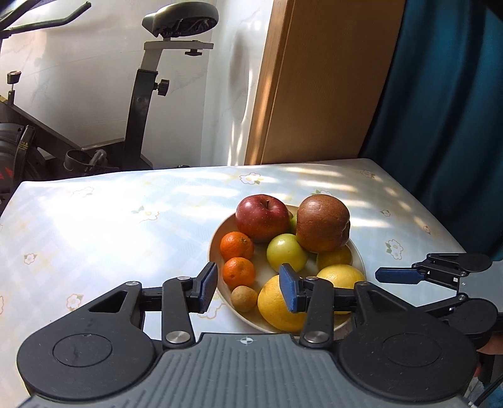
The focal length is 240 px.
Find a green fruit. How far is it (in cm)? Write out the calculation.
Position in the image: (283, 249)
Edges: (270, 265), (300, 245)
Size in the image = √((300 − 270)² + (265 − 245)²) = 36 px
Actual size ≈ 4.0 cm
Depth = focal length × actual size ÷ size in the image = 240 × 4.0 ÷ 36 = 26.7 cm
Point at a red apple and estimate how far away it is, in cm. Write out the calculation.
Position in the image: (262, 217)
Edges: (236, 221), (289, 215)
Size in the image = √((289 − 236)² + (221 − 215)²) = 53 px
Actual size ≈ 6.5 cm
Depth = focal length × actual size ÷ size in the image = 240 × 6.5 ÷ 53 = 29.4 cm
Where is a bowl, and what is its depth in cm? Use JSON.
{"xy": [339, 323], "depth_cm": 21.0}
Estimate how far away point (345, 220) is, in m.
0.228
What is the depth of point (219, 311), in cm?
23.5
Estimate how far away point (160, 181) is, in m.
0.387
